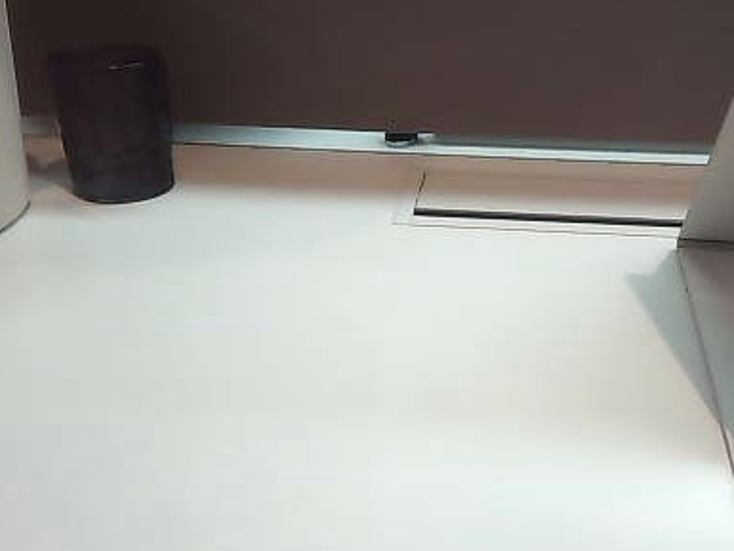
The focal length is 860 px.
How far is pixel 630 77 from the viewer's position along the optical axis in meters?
0.678

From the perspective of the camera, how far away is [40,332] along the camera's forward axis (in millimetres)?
491

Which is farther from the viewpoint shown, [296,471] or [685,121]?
[685,121]

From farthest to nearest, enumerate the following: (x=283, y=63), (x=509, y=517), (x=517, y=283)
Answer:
(x=283, y=63)
(x=517, y=283)
(x=509, y=517)

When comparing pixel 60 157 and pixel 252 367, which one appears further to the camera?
pixel 60 157

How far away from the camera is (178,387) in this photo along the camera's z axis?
0.436 meters

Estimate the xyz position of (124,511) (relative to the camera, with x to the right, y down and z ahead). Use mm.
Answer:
(-96, 95, 356)

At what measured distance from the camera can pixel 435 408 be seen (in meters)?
0.410

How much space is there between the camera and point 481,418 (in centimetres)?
40.2

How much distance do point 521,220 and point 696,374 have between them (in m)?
0.212

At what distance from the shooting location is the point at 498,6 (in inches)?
26.40

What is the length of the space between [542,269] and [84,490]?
0.299 m

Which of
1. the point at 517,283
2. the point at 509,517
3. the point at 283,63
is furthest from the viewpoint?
the point at 283,63

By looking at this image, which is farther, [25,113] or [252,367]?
[25,113]

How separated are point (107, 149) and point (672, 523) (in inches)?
18.62

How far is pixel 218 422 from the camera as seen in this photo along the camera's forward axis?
16.07 inches

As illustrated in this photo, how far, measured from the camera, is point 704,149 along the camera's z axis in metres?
0.698

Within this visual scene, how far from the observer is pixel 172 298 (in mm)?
522

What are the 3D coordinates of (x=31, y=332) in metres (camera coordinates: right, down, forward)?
(-0.182, 0.031, 0.492)

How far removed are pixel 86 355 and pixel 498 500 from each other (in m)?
0.235

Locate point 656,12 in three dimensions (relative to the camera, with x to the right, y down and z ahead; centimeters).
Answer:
(22.2, -20.2, 65.1)

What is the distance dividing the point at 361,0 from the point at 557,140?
0.194m

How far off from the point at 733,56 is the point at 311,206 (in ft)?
1.138
